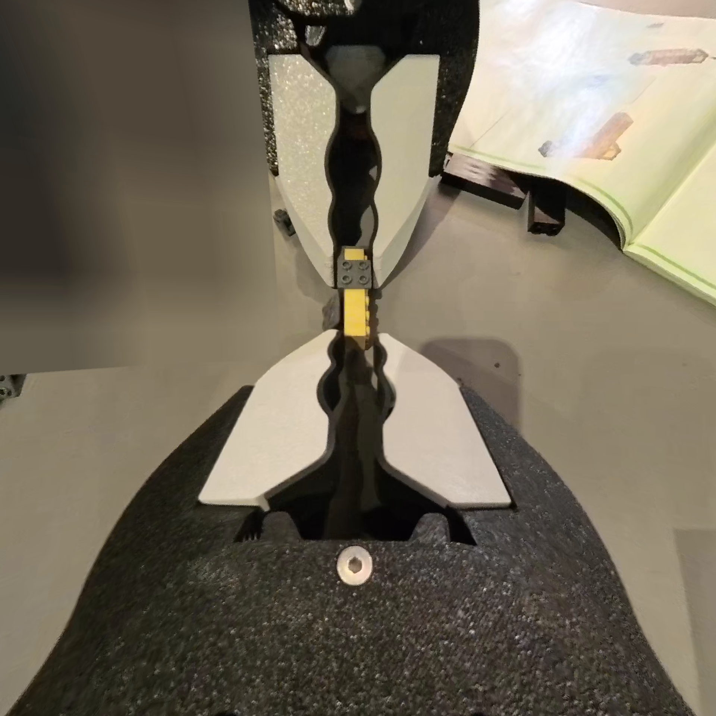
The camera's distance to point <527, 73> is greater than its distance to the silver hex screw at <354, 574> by 151 millimeters.
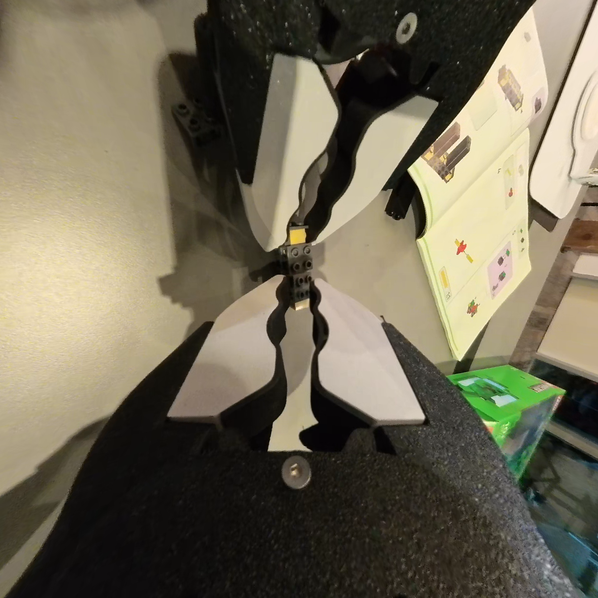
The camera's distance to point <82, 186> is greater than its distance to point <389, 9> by 43 millimeters.
